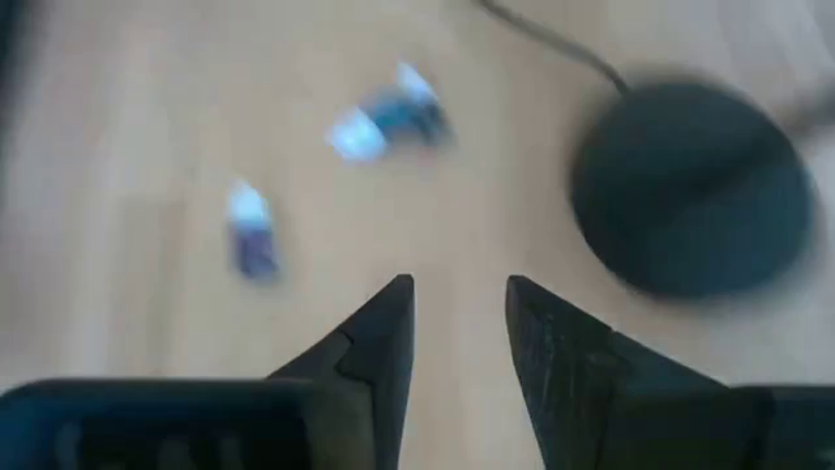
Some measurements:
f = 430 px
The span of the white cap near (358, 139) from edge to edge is 2.8 centimetres.
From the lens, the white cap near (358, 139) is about 23.8 centimetres away.
